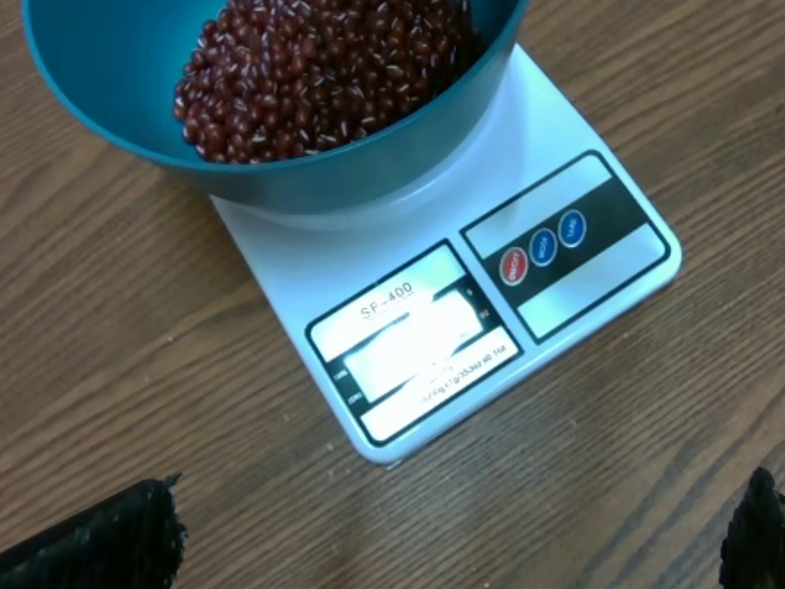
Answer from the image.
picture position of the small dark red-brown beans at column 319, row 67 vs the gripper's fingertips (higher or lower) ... higher
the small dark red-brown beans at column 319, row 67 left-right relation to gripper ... left
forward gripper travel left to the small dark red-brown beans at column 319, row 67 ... 6 in
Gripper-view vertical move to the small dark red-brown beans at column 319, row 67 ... up
